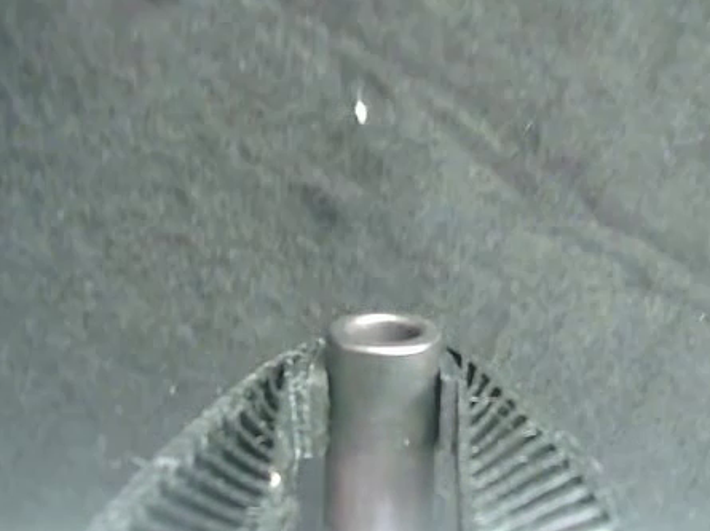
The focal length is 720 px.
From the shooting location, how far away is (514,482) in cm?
9.2

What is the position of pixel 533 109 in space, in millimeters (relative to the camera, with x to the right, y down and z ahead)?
(39, -34, 152)

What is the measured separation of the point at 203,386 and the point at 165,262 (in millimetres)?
26

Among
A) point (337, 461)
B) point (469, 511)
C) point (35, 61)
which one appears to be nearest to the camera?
point (469, 511)

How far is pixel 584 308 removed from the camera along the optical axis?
0.152 m

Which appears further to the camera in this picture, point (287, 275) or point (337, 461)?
point (287, 275)

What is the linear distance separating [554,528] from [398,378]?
3.6 cm

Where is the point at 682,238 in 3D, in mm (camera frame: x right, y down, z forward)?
(73, -6, 154)

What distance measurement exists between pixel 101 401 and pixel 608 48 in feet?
0.421

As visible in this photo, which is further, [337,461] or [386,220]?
[386,220]

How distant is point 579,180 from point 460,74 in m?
0.035

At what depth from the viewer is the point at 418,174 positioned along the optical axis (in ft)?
0.494

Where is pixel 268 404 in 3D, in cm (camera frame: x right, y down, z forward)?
(-1.3, 2.1, 11.0)

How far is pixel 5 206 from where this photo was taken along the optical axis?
145 mm

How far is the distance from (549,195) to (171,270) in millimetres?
80

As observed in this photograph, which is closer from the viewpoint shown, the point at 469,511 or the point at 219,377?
the point at 469,511

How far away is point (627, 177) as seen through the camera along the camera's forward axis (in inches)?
6.04

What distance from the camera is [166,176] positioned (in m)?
0.147

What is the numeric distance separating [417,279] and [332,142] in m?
0.033

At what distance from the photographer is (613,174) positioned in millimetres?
153

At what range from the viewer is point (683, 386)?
0.154m

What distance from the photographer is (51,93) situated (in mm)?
146

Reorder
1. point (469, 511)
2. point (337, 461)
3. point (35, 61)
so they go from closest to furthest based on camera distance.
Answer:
point (469, 511) → point (337, 461) → point (35, 61)
